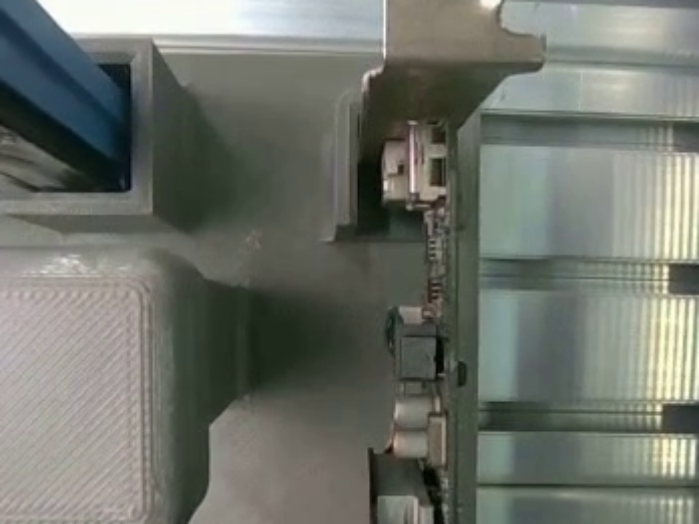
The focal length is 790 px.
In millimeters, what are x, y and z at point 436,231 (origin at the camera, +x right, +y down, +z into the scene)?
(16, -5, 146)

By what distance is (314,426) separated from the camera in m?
0.211

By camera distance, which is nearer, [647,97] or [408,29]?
[408,29]

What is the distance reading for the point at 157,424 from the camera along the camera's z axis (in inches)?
2.85

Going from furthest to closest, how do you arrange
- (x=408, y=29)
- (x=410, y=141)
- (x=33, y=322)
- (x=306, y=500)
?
(x=306, y=500), (x=410, y=141), (x=408, y=29), (x=33, y=322)

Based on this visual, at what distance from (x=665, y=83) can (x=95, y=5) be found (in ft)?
0.521

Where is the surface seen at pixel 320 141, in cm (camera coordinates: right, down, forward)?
(-0.8, -3.2, 21.5)

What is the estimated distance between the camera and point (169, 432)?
7.3 cm

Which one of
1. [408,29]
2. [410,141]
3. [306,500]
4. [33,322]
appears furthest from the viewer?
[306,500]

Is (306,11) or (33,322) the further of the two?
(306,11)

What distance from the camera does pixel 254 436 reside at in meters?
0.210

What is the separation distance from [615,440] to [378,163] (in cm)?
10.7

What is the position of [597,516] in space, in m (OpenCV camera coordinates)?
(0.071, 0.072, 0.218)

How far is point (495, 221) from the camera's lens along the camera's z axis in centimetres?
22.2

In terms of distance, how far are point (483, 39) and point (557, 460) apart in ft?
0.506

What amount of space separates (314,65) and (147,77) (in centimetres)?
5.5

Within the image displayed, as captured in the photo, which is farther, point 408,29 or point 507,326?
point 507,326

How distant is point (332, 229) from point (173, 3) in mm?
77

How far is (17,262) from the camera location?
73 mm

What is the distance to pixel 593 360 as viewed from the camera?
0.220 metres

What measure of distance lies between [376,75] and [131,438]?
55 millimetres

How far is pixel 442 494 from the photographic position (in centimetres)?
14.0

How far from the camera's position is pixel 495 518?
217mm
